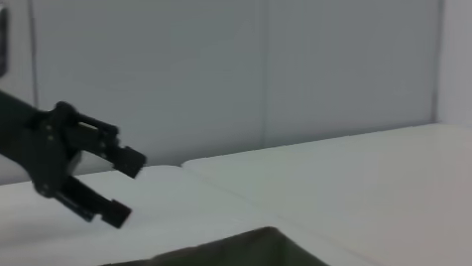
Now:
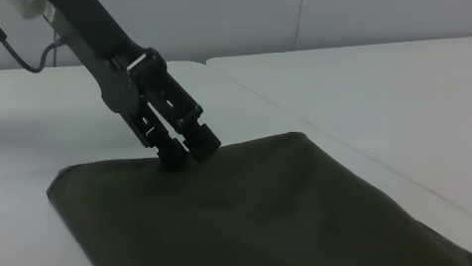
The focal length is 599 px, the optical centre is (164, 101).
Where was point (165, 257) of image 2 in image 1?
out of view
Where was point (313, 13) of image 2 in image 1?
[277, 112]
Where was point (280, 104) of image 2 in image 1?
[253, 201]
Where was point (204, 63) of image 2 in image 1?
[180, 165]
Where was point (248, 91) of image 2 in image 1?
[223, 190]
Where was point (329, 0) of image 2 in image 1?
[290, 100]
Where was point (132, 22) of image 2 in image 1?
hidden
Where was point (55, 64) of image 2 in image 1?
hidden
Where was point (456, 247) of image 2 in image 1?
out of view
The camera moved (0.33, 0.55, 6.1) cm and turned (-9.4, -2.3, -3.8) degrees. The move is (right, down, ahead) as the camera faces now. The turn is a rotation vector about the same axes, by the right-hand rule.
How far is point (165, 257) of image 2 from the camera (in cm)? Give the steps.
Same point in image 1: out of view, so can't triangulate
Depth ≈ 38.0 cm
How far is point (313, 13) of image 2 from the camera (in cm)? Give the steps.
Same point in image 1: (277, 112)
Lens distortion: small
With the camera's turn undone = (277, 112) rotated by (9.4, 2.3, 3.8) degrees = (306, 21)
Disparity in y = 21 - 13 = 8 px, too small to triangulate
Depth ≈ 96.3 cm
